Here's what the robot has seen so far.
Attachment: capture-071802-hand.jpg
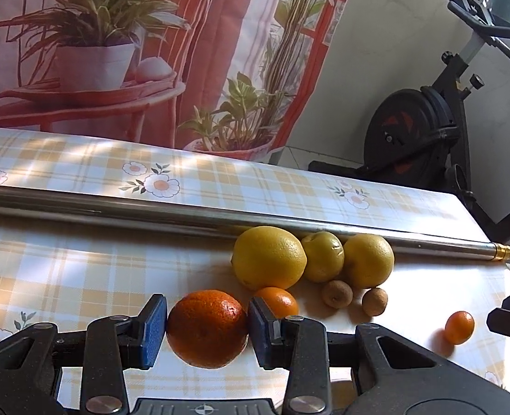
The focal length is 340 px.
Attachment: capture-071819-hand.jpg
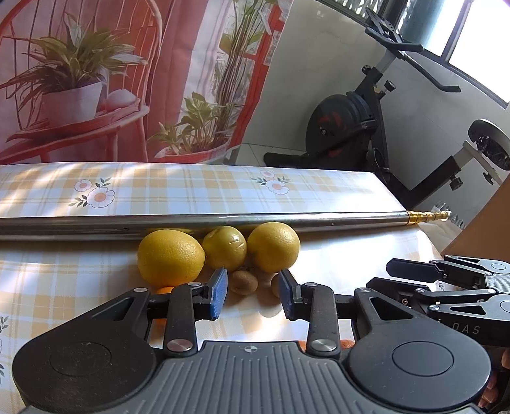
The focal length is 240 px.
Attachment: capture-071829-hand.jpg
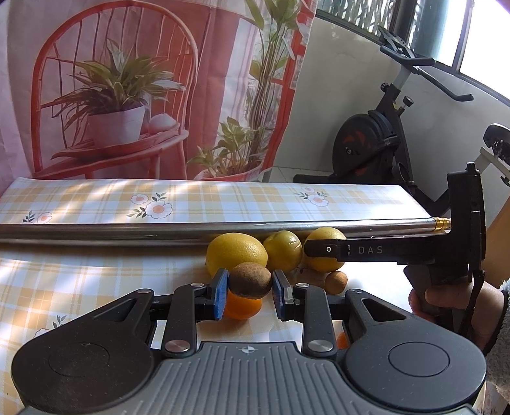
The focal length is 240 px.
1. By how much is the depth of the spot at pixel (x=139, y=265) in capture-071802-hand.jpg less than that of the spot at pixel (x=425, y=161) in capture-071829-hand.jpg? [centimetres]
79 cm
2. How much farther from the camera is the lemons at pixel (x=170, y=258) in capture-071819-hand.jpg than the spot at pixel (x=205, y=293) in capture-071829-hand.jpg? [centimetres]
9 cm
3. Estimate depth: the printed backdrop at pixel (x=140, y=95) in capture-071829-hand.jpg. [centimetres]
About 46 cm
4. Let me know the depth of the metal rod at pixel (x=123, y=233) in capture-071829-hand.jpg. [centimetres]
About 24 cm
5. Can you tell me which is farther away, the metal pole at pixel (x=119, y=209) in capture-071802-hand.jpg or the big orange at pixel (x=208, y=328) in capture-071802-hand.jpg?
The metal pole
